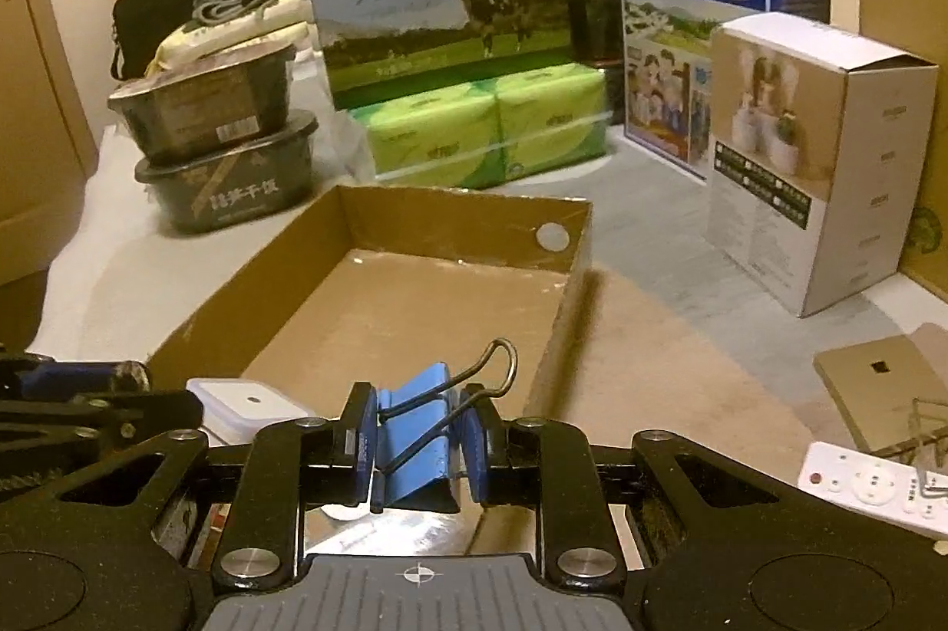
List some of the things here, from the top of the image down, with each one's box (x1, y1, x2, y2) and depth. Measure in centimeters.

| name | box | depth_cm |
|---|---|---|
| white product box | [707, 13, 938, 316] | 28.5 |
| black plastic food container | [108, 43, 295, 166] | 53.5 |
| green tissue pack | [481, 63, 610, 180] | 56.2 |
| green tissue pack | [350, 83, 504, 189] | 53.3 |
| black plastic food container | [135, 110, 318, 232] | 58.2 |
| open cardboard box | [149, 186, 590, 418] | 45.3 |

